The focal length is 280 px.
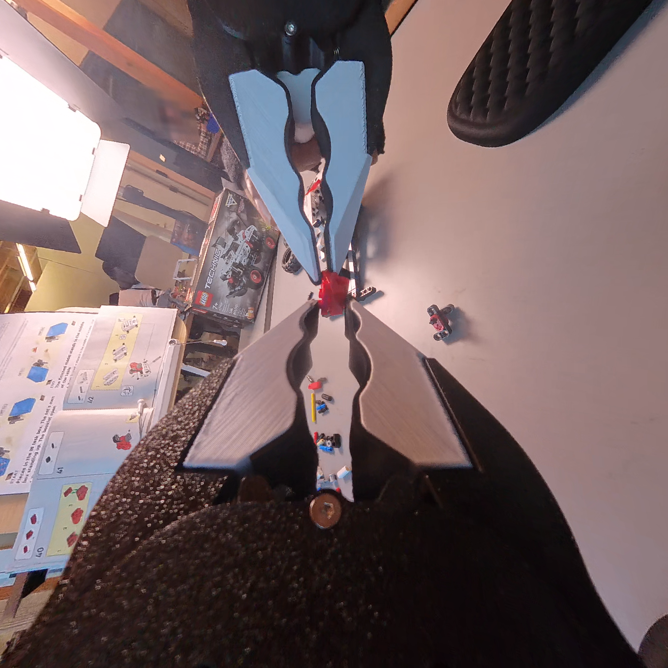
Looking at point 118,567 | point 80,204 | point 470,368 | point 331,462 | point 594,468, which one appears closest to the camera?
point 118,567

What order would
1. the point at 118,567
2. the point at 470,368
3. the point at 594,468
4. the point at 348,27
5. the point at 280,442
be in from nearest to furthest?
the point at 118,567 → the point at 280,442 → the point at 348,27 → the point at 594,468 → the point at 470,368

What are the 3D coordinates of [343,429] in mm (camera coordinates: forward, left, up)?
(335, -12, -115)

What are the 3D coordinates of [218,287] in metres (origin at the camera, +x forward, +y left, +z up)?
(0.611, 0.252, 0.102)

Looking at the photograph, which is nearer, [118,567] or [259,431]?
[118,567]

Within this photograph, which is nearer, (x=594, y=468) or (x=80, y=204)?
(x=594, y=468)

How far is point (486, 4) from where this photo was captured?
0.317 metres

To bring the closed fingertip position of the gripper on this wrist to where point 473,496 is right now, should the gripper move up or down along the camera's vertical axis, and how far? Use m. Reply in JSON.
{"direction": "down", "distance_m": 0.048}

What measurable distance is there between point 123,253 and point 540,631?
2169 mm

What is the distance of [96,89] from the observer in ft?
1.637

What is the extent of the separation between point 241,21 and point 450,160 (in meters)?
0.252

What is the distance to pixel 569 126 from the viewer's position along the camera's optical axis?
0.712 feet

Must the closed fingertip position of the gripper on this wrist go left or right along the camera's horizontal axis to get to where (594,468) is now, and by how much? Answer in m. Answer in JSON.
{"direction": "right", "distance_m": 0.150}

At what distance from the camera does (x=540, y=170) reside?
22.6 cm

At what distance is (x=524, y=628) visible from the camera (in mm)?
40

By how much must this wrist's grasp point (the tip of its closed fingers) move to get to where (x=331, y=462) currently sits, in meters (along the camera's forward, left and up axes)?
(0.185, 0.003, -0.169)

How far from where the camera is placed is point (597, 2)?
0.202 meters

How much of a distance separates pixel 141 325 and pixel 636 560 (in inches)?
25.22

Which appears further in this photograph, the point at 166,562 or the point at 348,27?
the point at 348,27

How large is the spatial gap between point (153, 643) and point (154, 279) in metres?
2.149

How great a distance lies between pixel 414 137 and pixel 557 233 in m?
0.245

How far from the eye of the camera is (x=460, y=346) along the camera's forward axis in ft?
0.805

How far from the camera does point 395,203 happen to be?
1.186 ft

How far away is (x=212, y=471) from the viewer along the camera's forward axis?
0.205 ft

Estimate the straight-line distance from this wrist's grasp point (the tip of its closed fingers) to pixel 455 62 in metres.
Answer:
0.387

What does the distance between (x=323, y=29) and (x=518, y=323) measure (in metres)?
0.212

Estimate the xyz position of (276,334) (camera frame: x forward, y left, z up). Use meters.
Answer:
(0.108, 0.022, 0.000)
